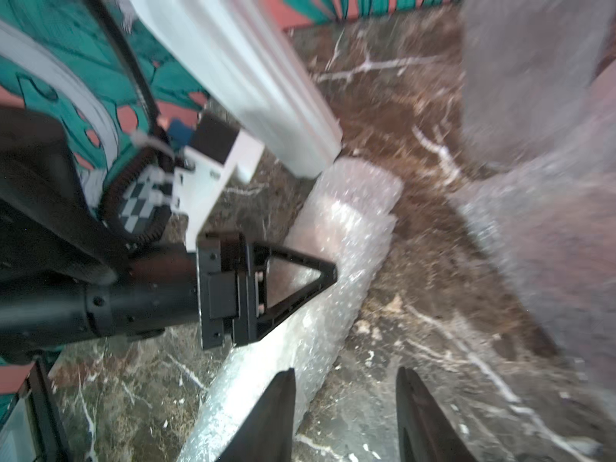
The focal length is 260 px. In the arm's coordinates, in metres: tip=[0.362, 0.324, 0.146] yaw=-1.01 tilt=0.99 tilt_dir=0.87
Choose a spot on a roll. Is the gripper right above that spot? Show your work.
Roll: at (336, 256)
Where the gripper would land: (413, 379)
Error right in the picture ~ -0.040 m
Error up in the picture ~ 0.083 m
Picture right, in the arm's axes = (cos(yaw), sin(yaw)) = (cos(-1.01), sin(-1.01)) = (0.532, -0.847)
Picture up, in the arm's axes = (-sin(yaw), cos(yaw)) = (0.847, 0.532)
Move = error right * picture right + error up * picture up = -0.040 * (0.532, -0.847) + 0.083 * (0.847, 0.532) = (0.049, 0.078) m
Target = tip + move = (0.362, 0.324) + (0.049, 0.078) = (0.411, 0.402) m
Length of the move = sqrt(0.049**2 + 0.078**2) = 0.092 m
Lined up (within 0.02 m)? 0.092 >= 0.02, so no
